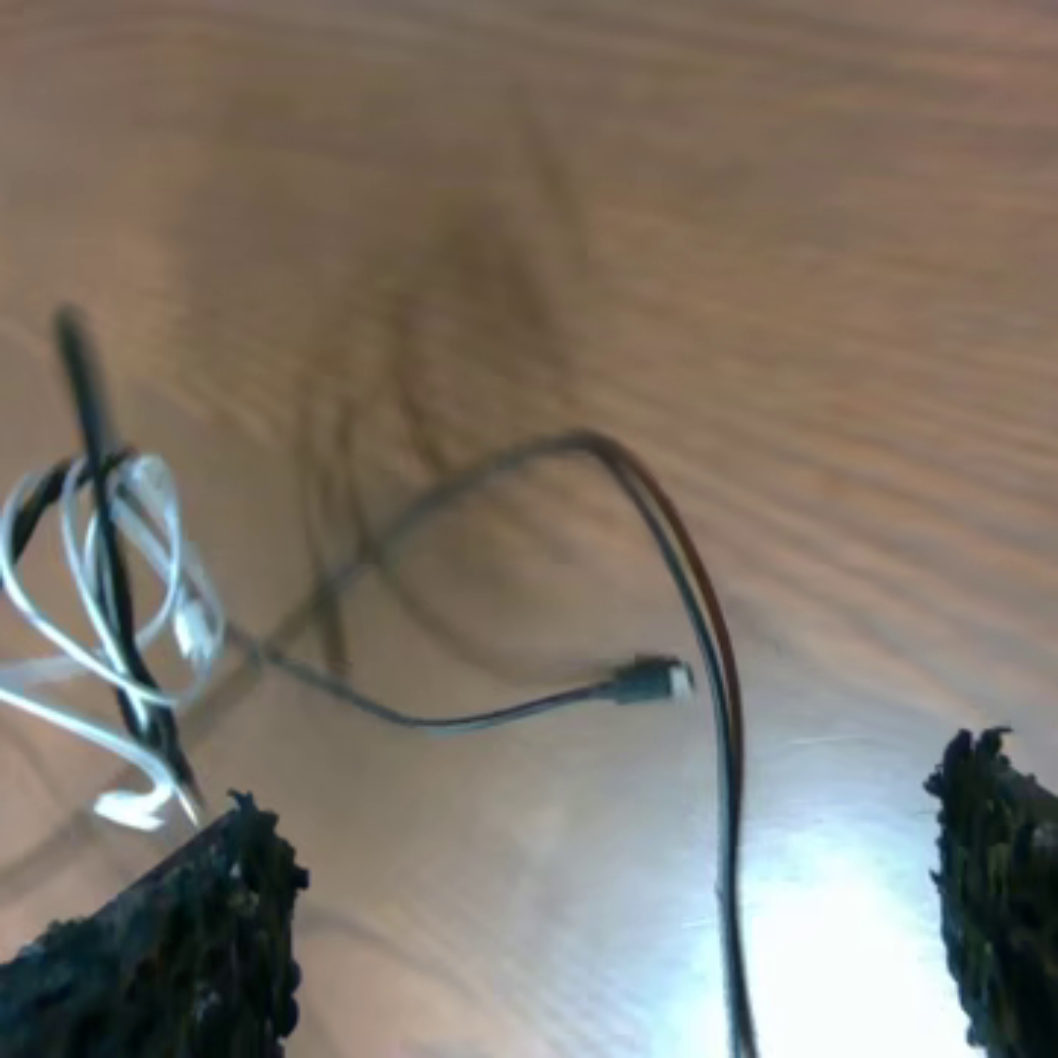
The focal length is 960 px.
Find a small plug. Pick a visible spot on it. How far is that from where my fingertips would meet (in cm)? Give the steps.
Where the fingertips would meet: at (576, 874), depth ≈ 9.5 cm
Small plug: at (656, 677), depth ≈ 34.3 cm
Ahead = object depth - fingertip depth = 34.3 - 9.5 = 24.8 cm
Right of the fingertips ≈ 2.8 cm
Down from the fingertips ≈ 2.0 cm
Distance = √(ahead² + right² + down²) = √(24.8² + 2.8² + 2.0²) = 25.0 cm
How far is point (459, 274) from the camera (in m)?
0.406
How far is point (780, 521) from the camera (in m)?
0.321
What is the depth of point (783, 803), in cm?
31.5
